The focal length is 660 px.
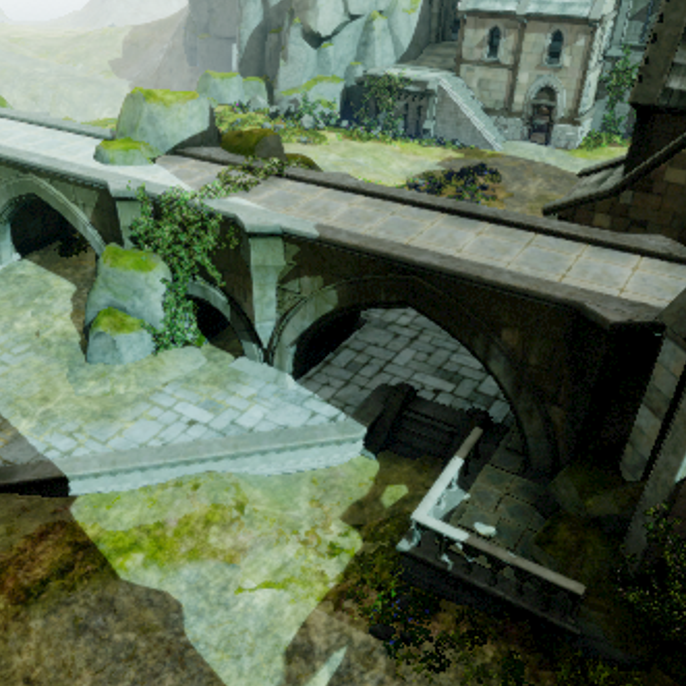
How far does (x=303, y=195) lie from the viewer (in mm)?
20185

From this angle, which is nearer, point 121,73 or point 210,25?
point 210,25

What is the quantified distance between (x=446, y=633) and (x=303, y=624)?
3.13 meters

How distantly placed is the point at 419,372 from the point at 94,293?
1061cm

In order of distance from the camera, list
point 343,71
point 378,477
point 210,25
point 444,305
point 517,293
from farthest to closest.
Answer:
1. point 210,25
2. point 343,71
3. point 378,477
4. point 444,305
5. point 517,293

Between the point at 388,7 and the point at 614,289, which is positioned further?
the point at 388,7

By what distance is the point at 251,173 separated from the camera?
68.7 ft

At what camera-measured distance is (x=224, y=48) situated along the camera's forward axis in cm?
7095

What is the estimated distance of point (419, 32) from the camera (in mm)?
49226

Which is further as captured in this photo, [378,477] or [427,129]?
[427,129]

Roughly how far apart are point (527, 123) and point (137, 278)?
3348cm

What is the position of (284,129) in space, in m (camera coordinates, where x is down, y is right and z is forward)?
(-13.44, -3.82, 42.96)

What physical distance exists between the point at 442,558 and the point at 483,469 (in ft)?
10.8

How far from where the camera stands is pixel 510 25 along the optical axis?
43494 millimetres

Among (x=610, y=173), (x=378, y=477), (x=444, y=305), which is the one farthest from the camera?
(x=610, y=173)

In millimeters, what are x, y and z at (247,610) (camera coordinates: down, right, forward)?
(6127, -2205, 14681)

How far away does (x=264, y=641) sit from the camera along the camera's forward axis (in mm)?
14074

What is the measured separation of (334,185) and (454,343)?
650 centimetres

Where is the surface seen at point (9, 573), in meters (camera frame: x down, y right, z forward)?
(5.44, -7.90, 14.90)

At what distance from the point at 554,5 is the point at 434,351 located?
98.6 ft

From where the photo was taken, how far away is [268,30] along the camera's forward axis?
51929 millimetres

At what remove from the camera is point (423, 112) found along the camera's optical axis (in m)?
46.2

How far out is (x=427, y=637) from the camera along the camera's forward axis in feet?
45.8
